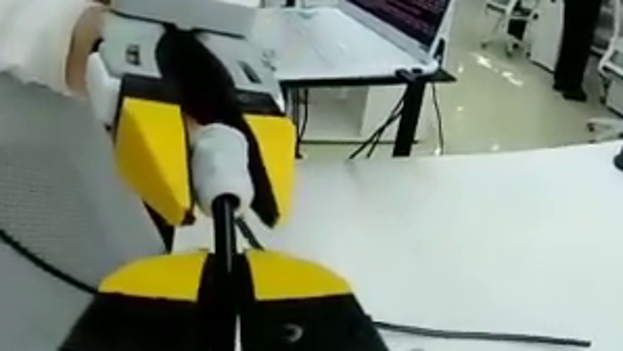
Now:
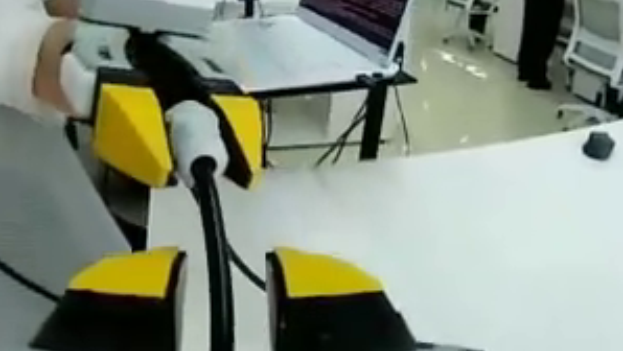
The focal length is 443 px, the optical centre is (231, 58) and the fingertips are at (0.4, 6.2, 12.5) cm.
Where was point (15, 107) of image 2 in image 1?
[47, 85]
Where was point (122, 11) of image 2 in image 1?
[157, 5]
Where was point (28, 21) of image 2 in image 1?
[62, 4]
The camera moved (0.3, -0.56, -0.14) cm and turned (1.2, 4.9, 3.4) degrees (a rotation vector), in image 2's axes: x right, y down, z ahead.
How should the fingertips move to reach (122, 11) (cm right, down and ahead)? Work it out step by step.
In image 1: (157, 5)
Lens distortion: small
With the camera's turn undone = (157, 5) rotated by (-1.2, -4.9, -3.4) degrees = (115, 19)
Shift in y = 19 − 11 = 8 px, too small to triangulate
Depth ≈ 24.0 cm
Right of the camera ≈ -6.1 cm
Down from the camera ≈ -2.6 cm
From the fingertips = (right, down, depth) − fingertips = (-6.1, -2.6, 24.0) − (0.4, 6.2, 12.5) = (-6.5, -8.8, 11.5) cm
Would closing now pinch that exact spot? no
